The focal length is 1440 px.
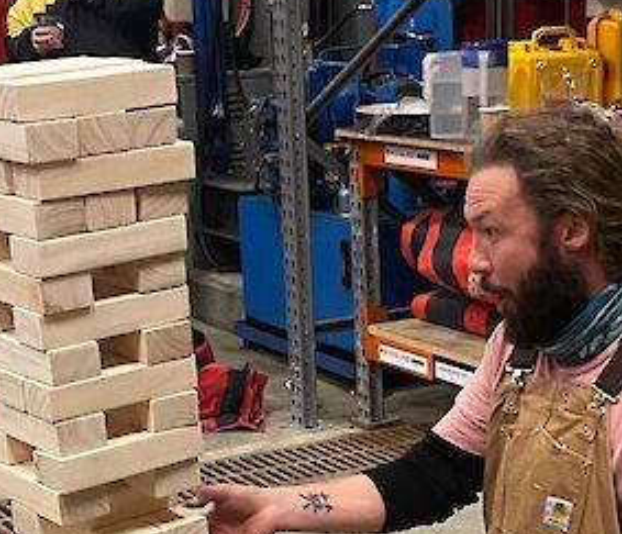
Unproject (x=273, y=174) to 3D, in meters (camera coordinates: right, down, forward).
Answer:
(-0.15, -0.36, 5.59)

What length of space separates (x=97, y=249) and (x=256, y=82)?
4.82 meters

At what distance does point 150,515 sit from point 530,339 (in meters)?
0.61

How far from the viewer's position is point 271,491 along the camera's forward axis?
2265 mm

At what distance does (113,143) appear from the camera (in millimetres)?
1840

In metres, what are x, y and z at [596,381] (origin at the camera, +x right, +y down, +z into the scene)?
(0.41, 0.16, 2.09)

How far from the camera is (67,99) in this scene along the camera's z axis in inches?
70.3

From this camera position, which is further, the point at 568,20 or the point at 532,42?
the point at 568,20

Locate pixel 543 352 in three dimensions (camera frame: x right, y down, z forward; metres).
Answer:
(0.34, 0.13, 2.15)

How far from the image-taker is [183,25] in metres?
7.02

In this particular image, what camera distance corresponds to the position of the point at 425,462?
7.86 ft

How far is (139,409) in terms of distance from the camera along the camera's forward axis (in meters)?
1.93

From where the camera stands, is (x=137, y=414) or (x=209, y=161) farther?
(x=209, y=161)

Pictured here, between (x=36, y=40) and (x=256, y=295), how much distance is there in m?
1.41

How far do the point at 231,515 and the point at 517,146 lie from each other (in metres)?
0.71

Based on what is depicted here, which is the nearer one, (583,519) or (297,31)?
(583,519)

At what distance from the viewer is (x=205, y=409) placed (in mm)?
4868

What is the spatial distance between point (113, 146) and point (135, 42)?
13.5 ft

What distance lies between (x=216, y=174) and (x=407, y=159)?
218 cm

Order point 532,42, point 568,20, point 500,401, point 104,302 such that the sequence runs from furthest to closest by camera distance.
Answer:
point 568,20
point 532,42
point 500,401
point 104,302

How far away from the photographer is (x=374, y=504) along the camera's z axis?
2339mm

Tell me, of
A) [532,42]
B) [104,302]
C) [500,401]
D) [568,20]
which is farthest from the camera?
[568,20]

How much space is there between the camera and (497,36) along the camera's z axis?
5264mm
